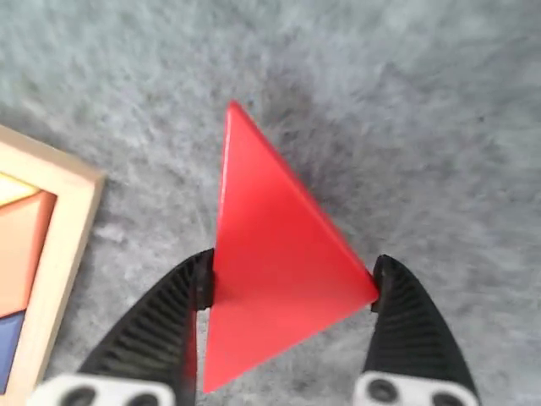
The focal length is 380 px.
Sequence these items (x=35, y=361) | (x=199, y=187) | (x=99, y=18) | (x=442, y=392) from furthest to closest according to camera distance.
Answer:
1. (x=35, y=361)
2. (x=199, y=187)
3. (x=99, y=18)
4. (x=442, y=392)

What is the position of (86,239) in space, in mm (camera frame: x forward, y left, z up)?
(129, 60, -14)

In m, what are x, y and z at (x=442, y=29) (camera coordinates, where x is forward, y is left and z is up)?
(0.100, -0.046, 0.044)

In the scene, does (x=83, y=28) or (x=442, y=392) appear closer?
(x=442, y=392)

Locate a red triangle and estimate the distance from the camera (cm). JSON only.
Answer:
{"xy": [270, 245], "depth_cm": 10.8}

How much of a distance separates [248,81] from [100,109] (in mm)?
44

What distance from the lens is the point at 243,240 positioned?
4.25 inches

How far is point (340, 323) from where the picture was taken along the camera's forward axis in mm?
144

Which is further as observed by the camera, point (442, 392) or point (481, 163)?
point (481, 163)

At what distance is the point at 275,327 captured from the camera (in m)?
0.120

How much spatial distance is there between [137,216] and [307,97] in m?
0.066

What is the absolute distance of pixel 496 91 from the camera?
0.106 meters

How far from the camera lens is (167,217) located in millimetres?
126

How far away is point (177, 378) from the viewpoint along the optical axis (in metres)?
0.078

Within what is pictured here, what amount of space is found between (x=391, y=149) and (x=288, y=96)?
0.114 feet

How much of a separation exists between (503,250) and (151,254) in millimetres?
118

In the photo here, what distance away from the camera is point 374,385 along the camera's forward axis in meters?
0.074

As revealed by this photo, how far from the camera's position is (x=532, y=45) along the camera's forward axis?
10.0 cm
